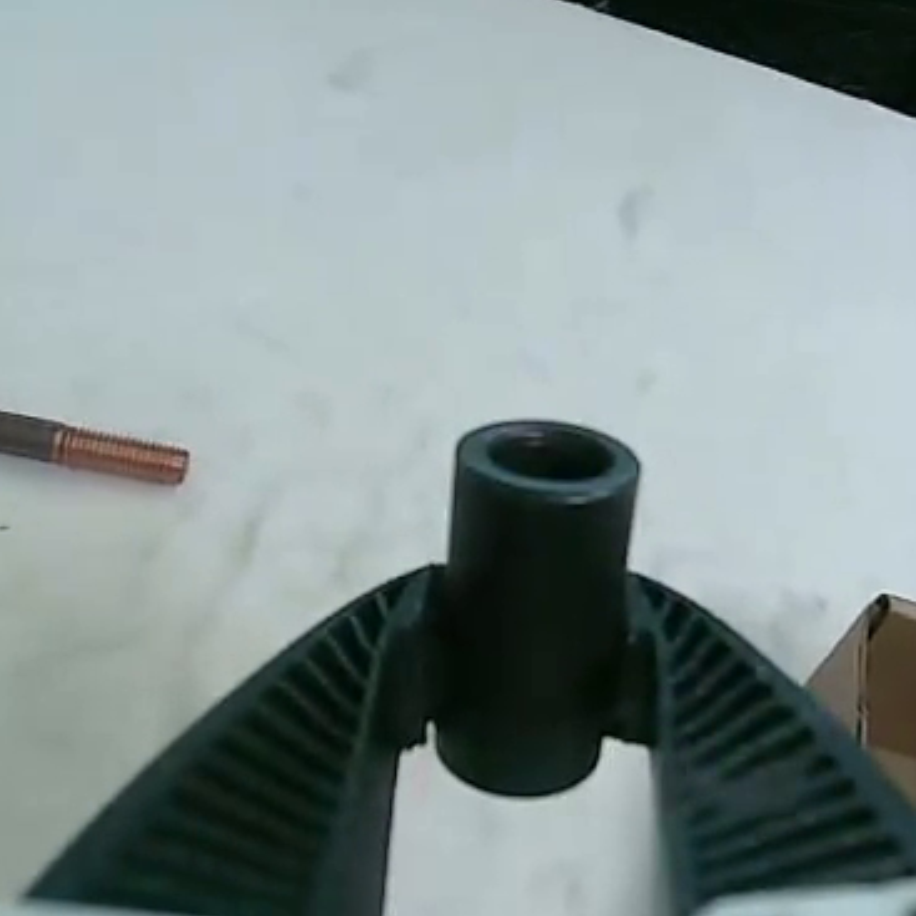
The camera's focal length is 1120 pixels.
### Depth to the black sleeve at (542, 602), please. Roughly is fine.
5 inches

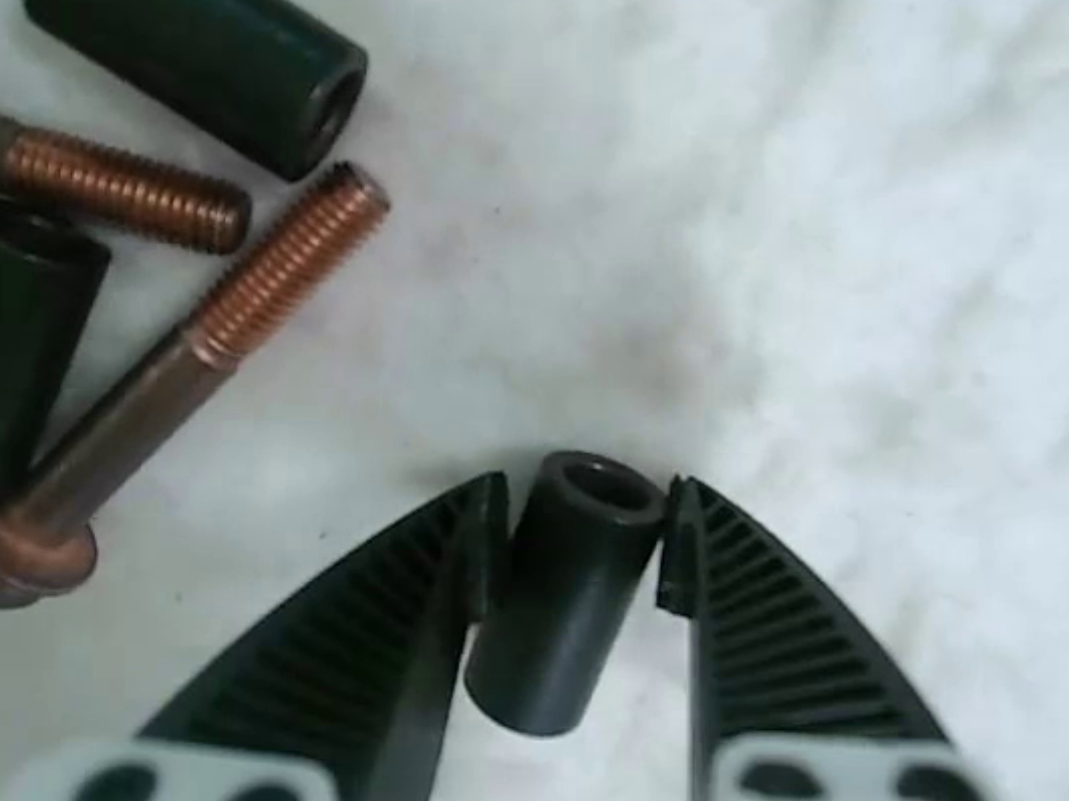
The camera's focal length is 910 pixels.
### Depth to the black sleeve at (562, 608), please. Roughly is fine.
5 inches

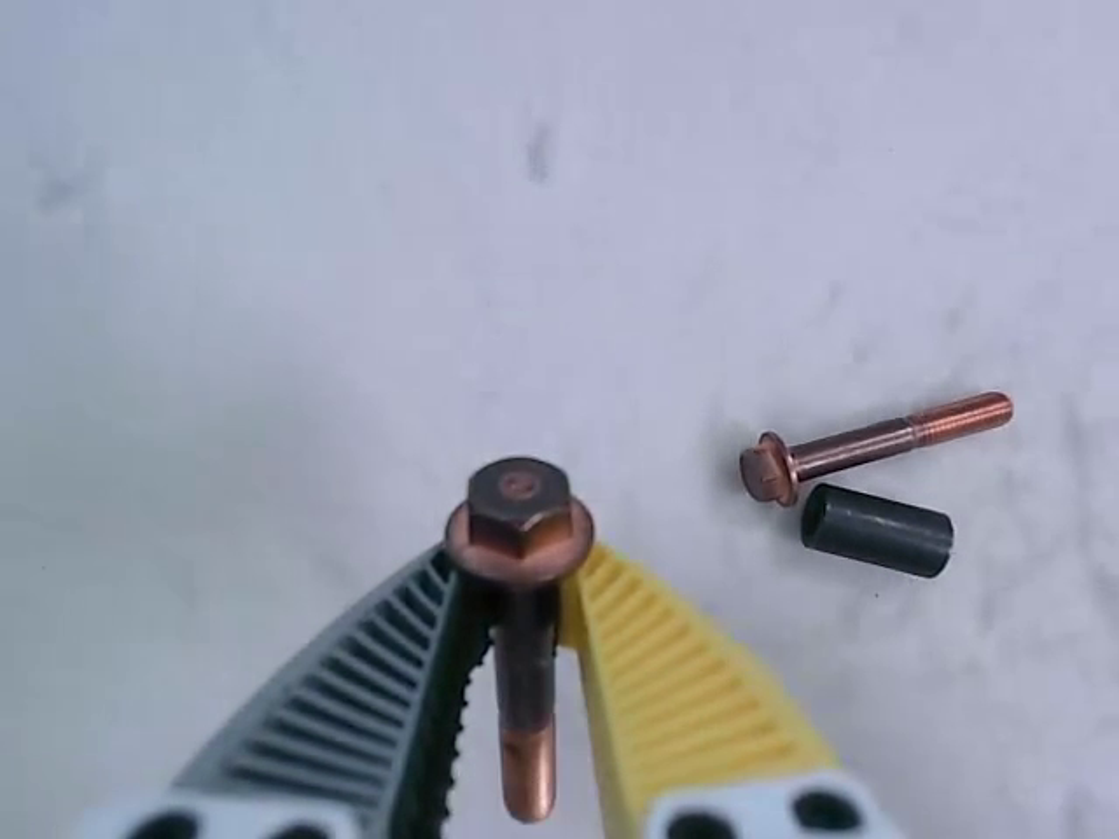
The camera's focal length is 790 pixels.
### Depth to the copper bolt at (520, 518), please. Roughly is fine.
4 inches

